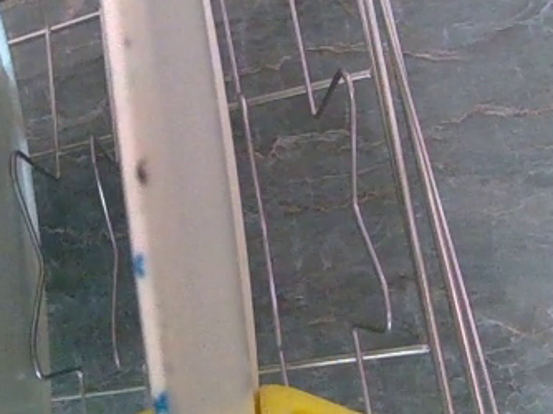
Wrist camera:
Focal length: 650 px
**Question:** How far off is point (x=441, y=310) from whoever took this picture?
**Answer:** I'd say 0.268m.

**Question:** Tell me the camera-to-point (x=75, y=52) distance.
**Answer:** I'd estimate 0.327m.

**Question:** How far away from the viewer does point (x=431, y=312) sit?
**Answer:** I'd estimate 0.269m.

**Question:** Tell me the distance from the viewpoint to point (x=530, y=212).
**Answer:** Its depth is about 0.262m.

